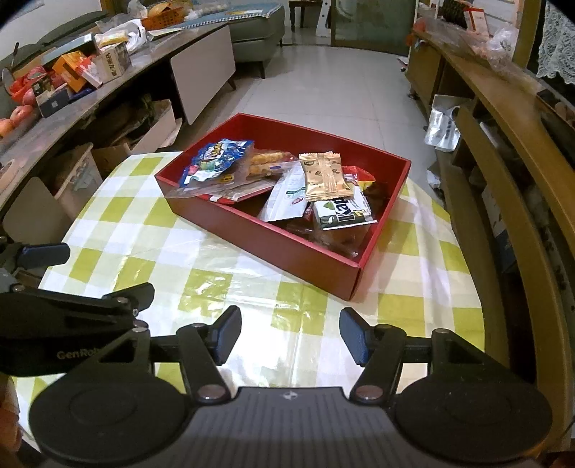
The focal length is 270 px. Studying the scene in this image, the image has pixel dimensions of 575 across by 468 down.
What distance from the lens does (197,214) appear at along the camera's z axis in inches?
12.46

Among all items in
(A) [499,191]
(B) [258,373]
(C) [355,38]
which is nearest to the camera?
(B) [258,373]

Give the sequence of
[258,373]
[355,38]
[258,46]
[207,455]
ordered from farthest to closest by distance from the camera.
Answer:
[355,38] → [258,46] → [258,373] → [207,455]

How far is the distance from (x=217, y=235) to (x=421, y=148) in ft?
2.861

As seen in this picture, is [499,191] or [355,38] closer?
[499,191]

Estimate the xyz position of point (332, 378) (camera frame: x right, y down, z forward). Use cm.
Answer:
(4.0, 12.2, 23.2)

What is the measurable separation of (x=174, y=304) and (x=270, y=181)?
0.654 feet

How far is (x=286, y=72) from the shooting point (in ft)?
4.369

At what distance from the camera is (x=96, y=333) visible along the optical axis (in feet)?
0.278

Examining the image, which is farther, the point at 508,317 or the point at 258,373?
the point at 508,317

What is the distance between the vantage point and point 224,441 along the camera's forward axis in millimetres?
40

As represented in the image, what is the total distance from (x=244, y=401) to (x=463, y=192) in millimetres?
698

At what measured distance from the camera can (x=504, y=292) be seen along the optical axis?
0.405m

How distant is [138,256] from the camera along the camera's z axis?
32.3cm

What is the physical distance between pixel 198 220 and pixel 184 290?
0.305 feet

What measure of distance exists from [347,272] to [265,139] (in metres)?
0.281

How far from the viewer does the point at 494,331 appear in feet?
1.183

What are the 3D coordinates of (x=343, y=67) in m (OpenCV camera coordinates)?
(0.342, -1.163, 1.397)

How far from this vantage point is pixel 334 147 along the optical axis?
351mm

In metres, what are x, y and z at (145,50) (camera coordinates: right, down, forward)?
(-0.554, -0.764, 0.698)

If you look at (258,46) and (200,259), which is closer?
(200,259)

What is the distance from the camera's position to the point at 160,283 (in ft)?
0.985

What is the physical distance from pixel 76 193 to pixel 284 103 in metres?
0.949
